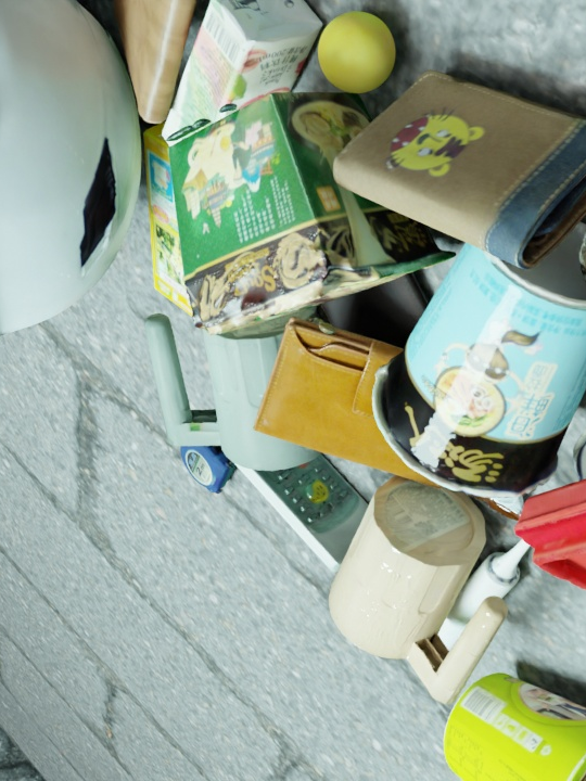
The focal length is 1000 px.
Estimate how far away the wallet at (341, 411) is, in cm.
61.4
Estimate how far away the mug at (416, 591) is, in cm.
66.6
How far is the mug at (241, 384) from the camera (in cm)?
69.1
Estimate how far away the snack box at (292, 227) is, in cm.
53.7
